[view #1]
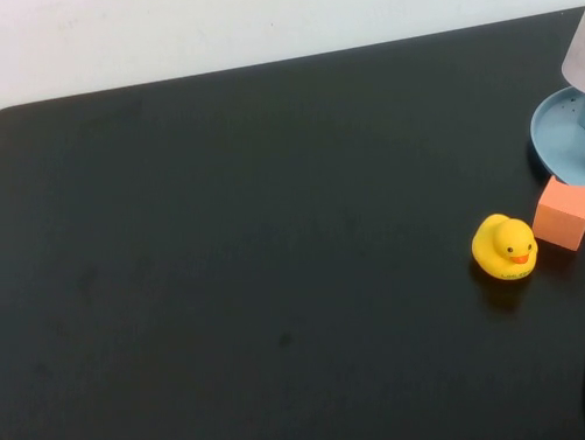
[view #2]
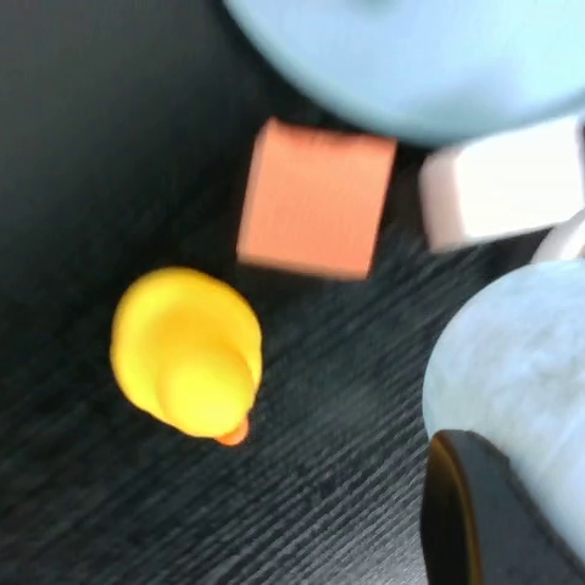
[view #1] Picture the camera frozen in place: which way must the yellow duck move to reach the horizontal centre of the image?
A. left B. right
A.
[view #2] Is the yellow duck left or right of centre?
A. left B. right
A.
